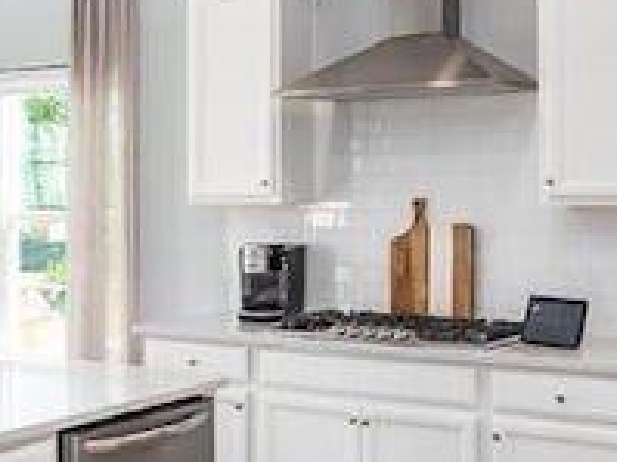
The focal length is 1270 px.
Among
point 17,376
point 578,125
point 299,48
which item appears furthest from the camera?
point 299,48

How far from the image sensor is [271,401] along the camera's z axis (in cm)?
438

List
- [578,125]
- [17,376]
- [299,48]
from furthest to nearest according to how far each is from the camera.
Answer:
[299,48], [578,125], [17,376]

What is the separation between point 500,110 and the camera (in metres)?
4.50

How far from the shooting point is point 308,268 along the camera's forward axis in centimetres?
500

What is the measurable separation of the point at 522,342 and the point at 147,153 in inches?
81.7

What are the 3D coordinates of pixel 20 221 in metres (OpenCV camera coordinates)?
(-1.35, -0.04, 6.04)

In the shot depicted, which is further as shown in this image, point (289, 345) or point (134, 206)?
point (134, 206)

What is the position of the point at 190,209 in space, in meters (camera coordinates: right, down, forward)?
(-0.49, -0.09, 5.35)

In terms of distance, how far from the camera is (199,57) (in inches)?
193

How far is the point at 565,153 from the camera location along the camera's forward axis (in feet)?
13.2

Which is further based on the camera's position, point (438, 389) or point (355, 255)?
point (355, 255)

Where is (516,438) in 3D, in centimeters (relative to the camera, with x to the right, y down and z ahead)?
(64, 64, 386)

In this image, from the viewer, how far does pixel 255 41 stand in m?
4.76

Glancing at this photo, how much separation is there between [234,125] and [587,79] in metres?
1.43

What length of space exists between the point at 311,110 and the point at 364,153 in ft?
0.86

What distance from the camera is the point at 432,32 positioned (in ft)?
14.5

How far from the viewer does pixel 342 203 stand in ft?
16.1

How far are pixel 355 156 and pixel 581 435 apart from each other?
5.13 feet

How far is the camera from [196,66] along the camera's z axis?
4906mm

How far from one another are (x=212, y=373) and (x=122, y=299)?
966mm

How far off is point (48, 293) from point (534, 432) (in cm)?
289

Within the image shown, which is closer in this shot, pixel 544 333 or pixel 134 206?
pixel 544 333
